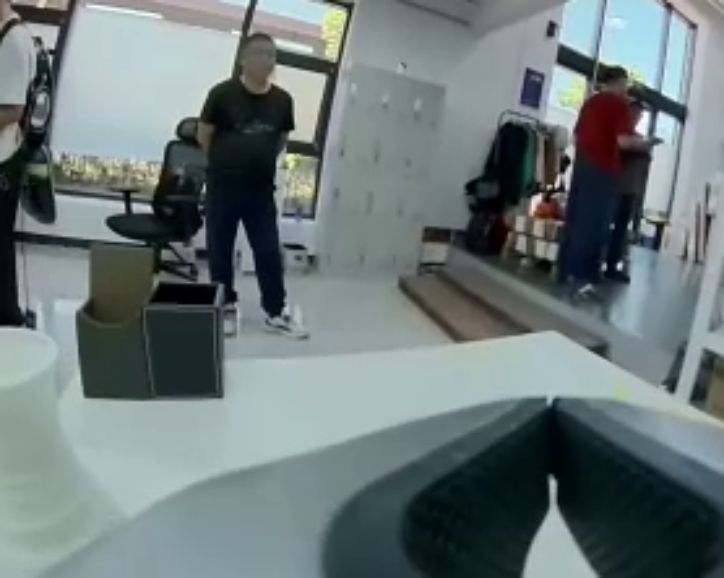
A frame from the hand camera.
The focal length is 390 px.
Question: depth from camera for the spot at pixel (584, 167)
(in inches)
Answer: It's roughly 91.5 in from the lens.

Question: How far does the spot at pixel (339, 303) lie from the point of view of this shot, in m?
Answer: About 3.012 m from the camera.

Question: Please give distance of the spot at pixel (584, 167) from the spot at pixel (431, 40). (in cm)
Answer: About 220.8 cm.

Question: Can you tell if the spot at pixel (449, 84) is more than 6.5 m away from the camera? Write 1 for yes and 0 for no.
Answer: 0

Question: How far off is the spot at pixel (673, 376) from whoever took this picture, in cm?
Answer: Its depth is about 126.9 cm.

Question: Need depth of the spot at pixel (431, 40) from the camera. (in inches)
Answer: 135.7 in from the camera.

